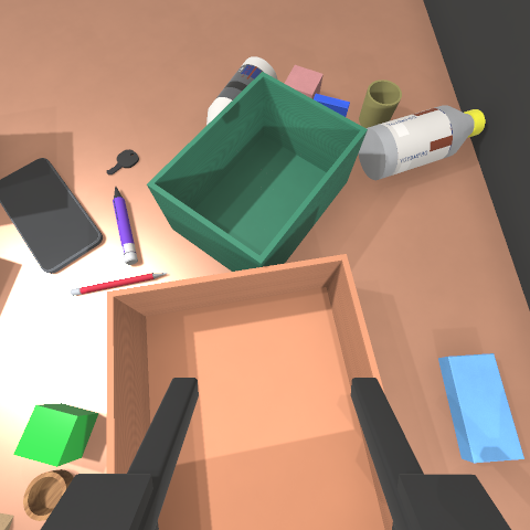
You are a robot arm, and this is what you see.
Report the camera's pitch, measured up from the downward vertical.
21°
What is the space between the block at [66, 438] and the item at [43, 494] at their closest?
11 millimetres
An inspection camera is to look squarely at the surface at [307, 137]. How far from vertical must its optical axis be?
90°
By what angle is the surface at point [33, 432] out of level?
0°
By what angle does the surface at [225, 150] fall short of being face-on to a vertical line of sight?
90°
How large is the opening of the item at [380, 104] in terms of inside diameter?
36 millimetres
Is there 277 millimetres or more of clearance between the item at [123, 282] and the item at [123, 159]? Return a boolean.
false
